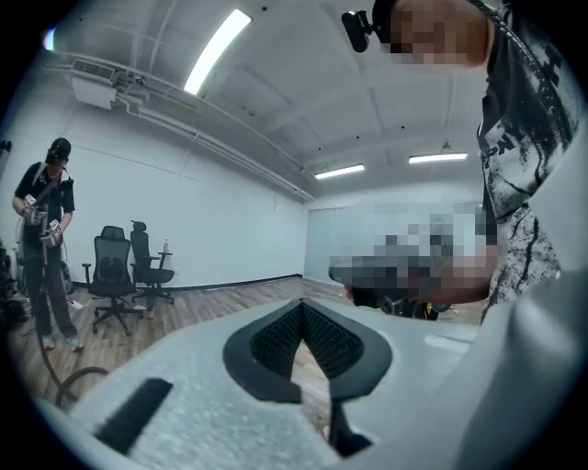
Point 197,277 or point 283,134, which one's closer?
point 197,277
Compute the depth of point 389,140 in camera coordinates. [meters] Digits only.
2.53
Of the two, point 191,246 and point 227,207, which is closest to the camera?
point 191,246
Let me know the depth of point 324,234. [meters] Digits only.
4.50
